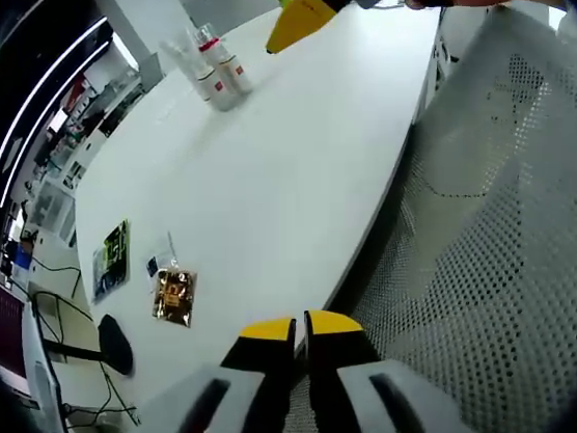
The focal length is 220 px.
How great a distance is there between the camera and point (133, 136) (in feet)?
1.783

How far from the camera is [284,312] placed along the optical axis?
0.177 metres

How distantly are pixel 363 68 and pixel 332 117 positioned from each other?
0.513 ft

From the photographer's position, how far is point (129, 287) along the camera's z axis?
0.253 meters

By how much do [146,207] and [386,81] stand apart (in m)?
0.443

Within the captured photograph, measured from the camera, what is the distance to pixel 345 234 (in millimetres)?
191

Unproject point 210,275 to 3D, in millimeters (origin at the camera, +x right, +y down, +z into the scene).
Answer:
(-84, 63, 217)

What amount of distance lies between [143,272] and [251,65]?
1.677ft

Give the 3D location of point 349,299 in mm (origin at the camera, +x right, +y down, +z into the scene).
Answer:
(54, 76, 183)

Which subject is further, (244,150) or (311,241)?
(244,150)

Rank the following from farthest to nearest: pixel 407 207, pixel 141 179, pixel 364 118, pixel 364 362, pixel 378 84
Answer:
pixel 141 179, pixel 378 84, pixel 364 118, pixel 407 207, pixel 364 362

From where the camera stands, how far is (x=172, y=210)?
0.286 m

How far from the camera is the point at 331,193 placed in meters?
0.215

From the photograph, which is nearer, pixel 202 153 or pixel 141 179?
pixel 202 153

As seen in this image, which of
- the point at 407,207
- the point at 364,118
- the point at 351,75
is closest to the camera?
the point at 407,207

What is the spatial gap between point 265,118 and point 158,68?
6.689 feet

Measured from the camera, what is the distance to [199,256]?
0.233 metres

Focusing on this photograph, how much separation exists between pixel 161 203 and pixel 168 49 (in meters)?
0.260

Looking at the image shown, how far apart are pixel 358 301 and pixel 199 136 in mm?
359

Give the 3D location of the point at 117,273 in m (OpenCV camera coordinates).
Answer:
(-0.282, 0.095, 0.271)

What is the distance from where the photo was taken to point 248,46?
22.95 inches

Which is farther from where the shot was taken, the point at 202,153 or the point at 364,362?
the point at 202,153

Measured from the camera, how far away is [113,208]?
14.76 inches
